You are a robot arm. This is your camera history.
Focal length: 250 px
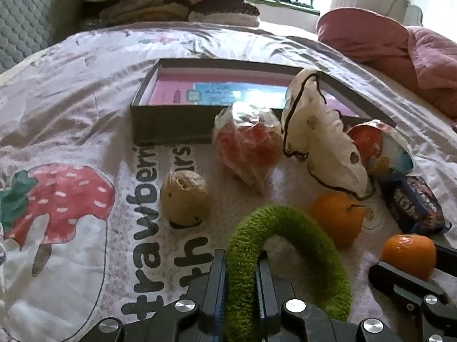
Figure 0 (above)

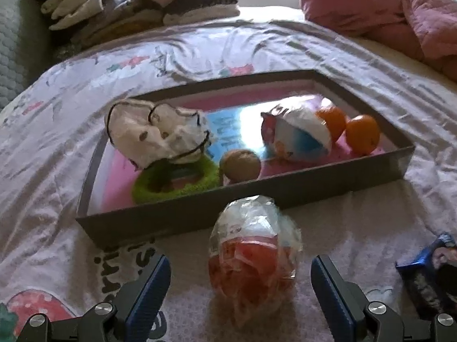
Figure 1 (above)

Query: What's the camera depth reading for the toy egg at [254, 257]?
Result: About 0.112 metres.
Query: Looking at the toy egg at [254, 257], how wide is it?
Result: About 0.055 metres.
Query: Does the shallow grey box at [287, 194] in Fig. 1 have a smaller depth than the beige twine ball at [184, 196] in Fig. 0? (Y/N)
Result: N.
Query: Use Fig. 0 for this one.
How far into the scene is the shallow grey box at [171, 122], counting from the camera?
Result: About 0.211 metres.
